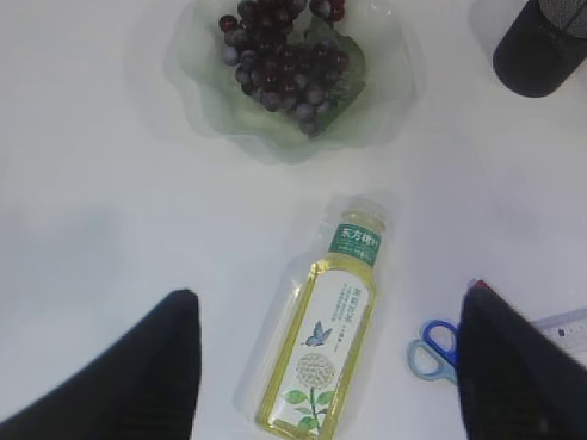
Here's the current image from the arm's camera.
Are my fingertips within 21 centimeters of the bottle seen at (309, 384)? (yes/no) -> No.
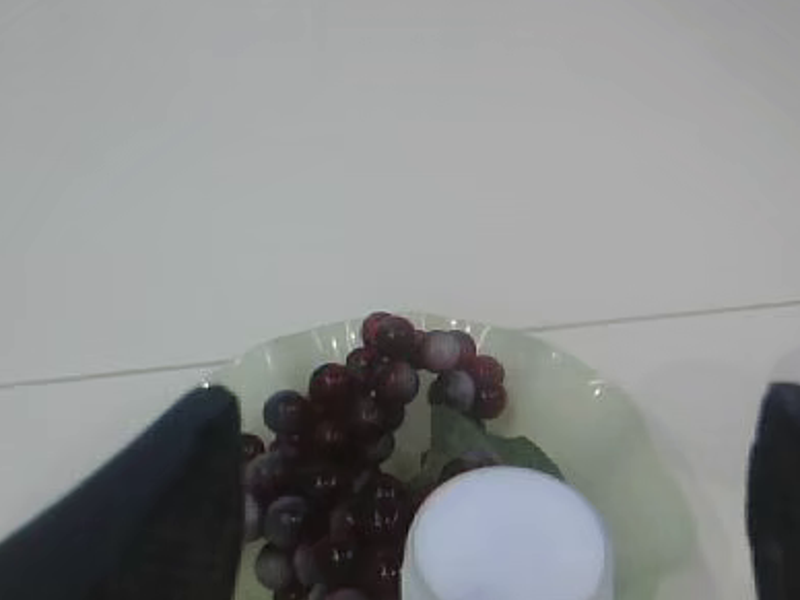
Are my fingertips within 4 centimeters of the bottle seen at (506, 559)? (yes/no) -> No.
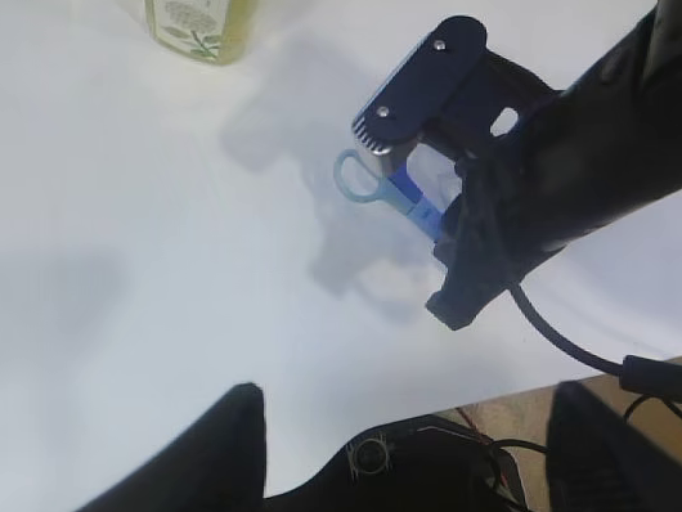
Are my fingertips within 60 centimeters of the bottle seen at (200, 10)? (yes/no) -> Yes.
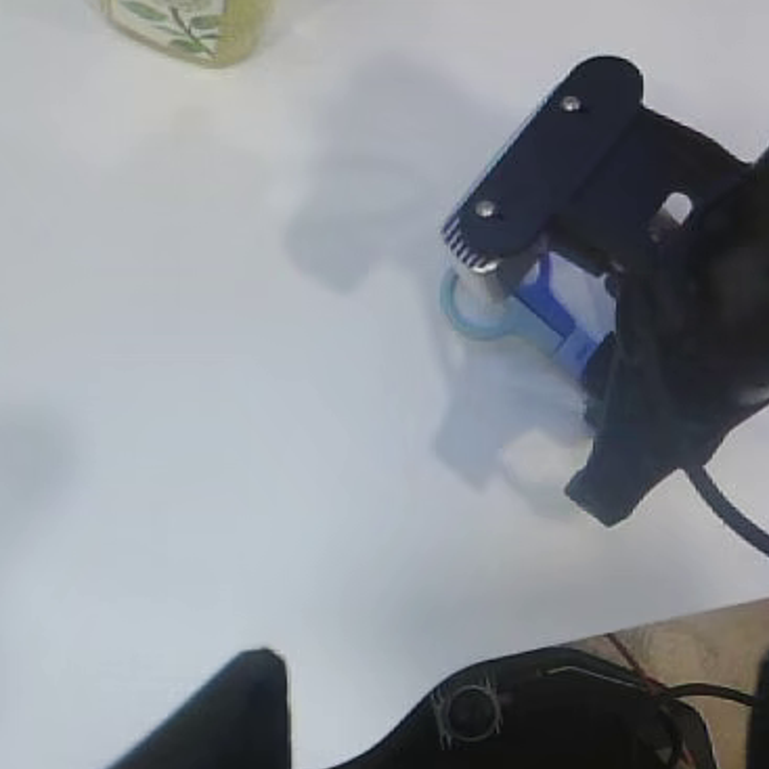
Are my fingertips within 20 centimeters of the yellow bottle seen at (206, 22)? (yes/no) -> No.
